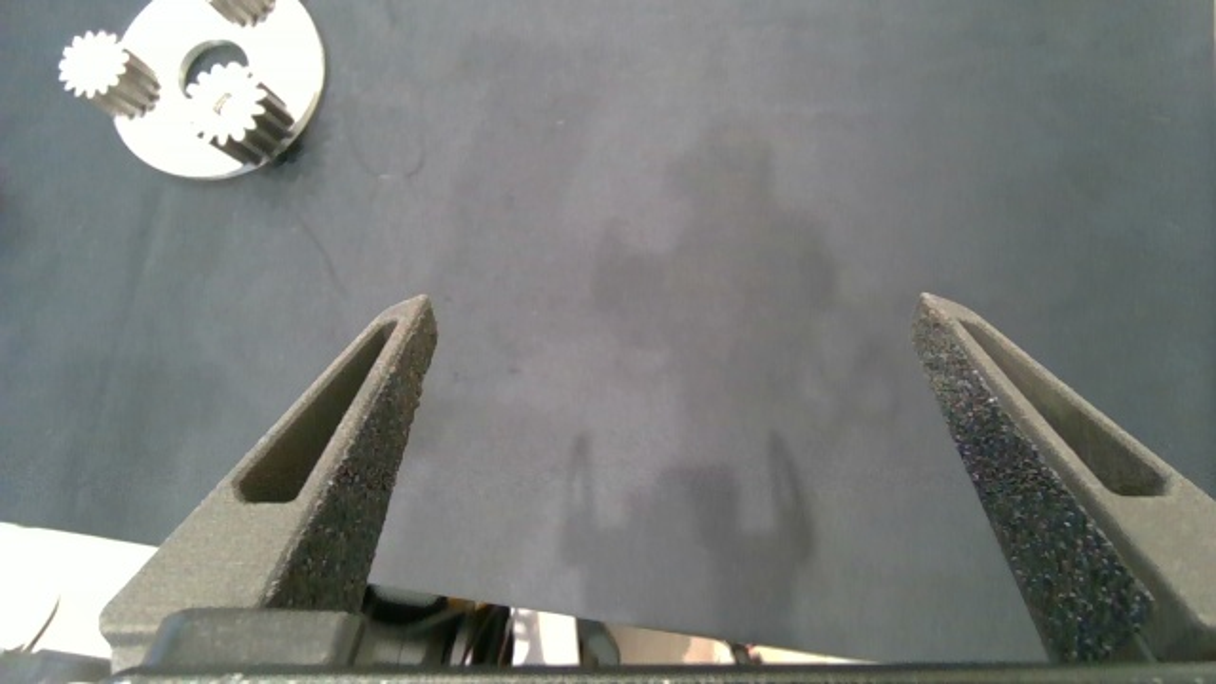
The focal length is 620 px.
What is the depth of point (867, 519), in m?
0.320
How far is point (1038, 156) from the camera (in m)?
0.339
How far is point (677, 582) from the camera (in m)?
0.323
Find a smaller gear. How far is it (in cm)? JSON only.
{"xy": [107, 76], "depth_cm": 35.9}
